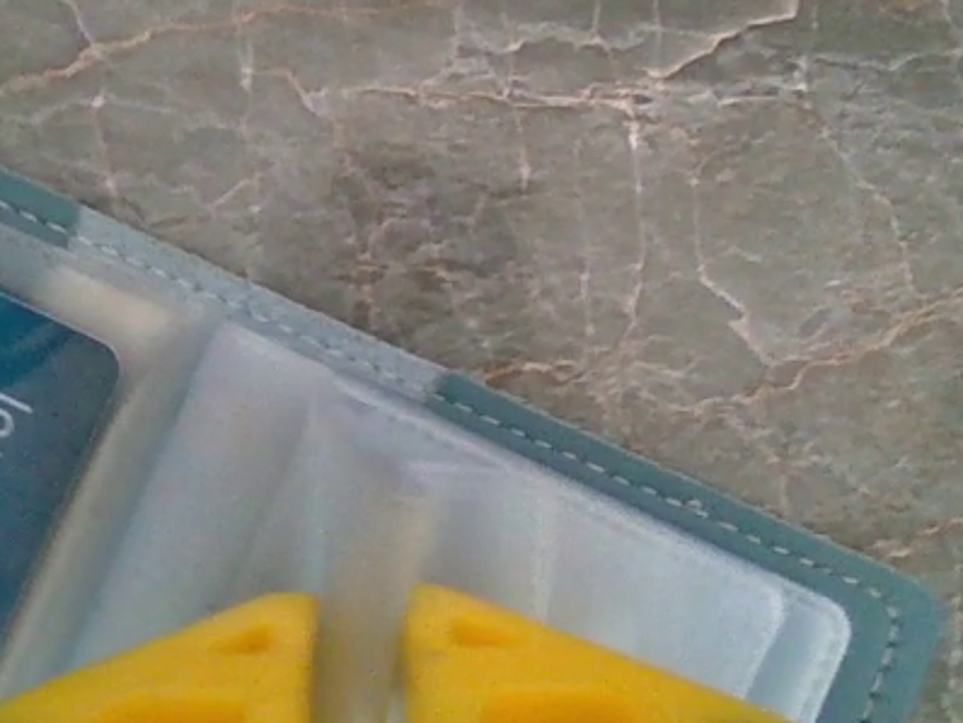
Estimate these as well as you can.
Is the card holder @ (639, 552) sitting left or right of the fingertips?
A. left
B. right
B
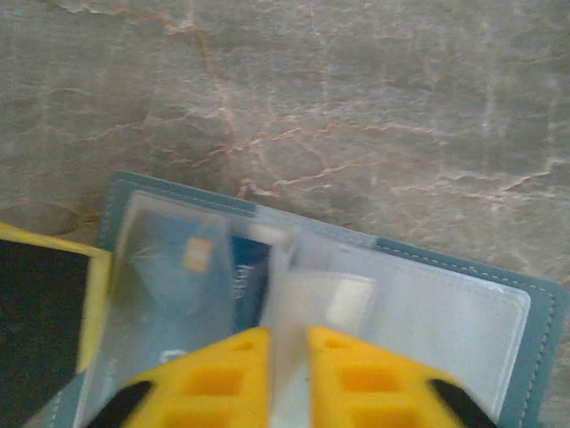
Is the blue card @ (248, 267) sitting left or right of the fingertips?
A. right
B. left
B
